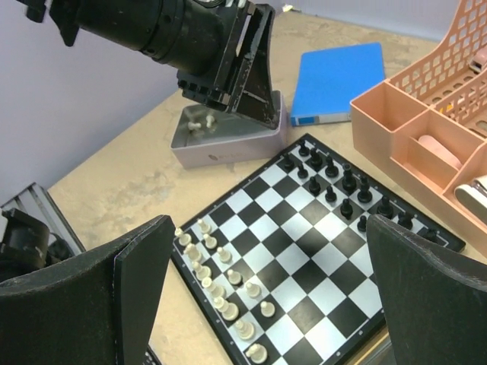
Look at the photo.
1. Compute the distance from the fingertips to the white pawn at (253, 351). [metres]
0.252
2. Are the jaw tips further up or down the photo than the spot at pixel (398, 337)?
up
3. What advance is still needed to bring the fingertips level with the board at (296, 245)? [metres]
0.124
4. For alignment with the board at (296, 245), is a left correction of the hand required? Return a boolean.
false
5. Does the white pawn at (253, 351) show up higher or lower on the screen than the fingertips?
lower
